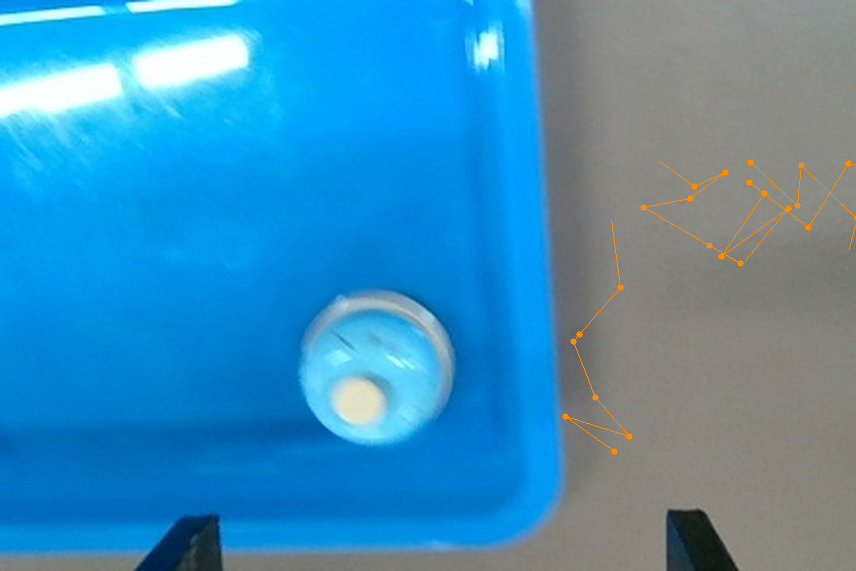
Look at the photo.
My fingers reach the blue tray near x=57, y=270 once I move 0.184 m to the left, 0.030 m up and 0.182 m forward.
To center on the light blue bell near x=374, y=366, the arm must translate left.
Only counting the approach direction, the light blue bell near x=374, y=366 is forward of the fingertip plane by 0.136 m.
